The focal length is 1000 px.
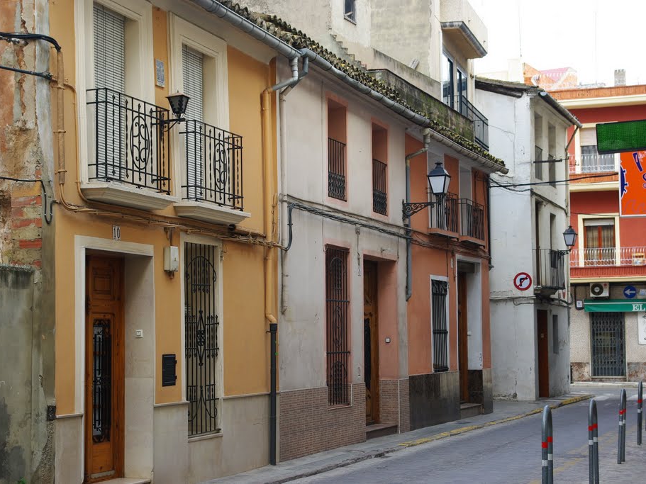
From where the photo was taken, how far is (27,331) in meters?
10.3

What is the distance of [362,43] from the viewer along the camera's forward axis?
21990 millimetres

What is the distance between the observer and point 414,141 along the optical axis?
70.4 feet

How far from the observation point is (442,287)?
2261 cm

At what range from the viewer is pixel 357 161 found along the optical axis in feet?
60.3

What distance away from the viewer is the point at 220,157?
43.9 ft

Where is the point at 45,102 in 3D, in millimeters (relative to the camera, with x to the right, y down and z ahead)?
(-2910, -1466, 10557)

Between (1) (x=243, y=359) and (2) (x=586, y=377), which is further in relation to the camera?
(2) (x=586, y=377)

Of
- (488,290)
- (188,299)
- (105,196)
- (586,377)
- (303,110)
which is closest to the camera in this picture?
(105,196)

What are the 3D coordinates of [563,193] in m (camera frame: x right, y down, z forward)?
(8.28, -1.68, 34.39)

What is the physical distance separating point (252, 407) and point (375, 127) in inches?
285

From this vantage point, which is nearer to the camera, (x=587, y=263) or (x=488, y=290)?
(x=488, y=290)

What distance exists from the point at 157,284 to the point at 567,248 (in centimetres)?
2486

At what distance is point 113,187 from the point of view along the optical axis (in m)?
10.8

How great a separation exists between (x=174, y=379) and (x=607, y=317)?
3069 cm

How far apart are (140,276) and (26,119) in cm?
257

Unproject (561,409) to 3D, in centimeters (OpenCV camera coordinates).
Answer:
(632, 444, 2640)

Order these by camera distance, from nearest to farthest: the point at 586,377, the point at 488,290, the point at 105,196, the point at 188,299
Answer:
the point at 105,196, the point at 188,299, the point at 488,290, the point at 586,377

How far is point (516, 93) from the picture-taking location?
97.9 feet

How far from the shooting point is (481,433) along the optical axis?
65.6ft

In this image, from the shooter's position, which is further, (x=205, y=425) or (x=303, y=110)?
(x=303, y=110)

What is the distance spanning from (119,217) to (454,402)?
510 inches

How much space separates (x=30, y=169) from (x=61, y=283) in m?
1.24
